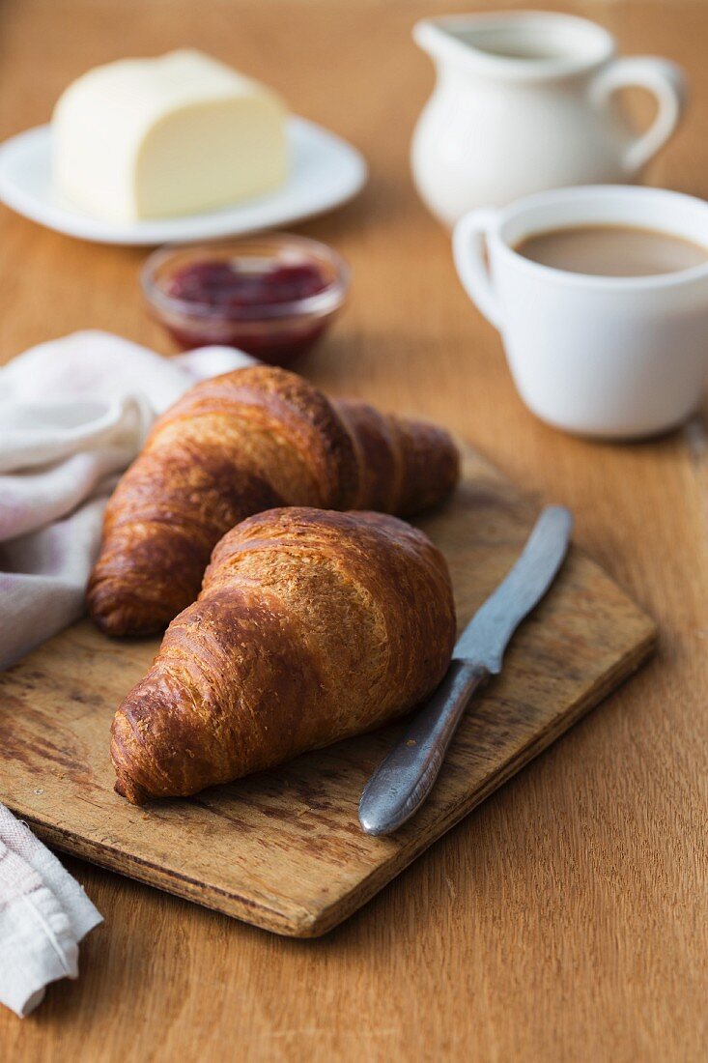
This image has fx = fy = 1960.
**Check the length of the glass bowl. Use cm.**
roughly 8.5 cm

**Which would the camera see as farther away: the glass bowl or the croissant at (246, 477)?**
the glass bowl

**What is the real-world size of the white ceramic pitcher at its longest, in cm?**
roughly 12.3 cm

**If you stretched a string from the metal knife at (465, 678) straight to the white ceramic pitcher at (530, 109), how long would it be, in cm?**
roughly 35.0 cm

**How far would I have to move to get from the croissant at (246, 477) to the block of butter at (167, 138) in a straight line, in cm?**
roughly 28.4 cm

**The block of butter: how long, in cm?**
roughly 10.8 cm

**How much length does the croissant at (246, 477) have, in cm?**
roughly 12.5 cm

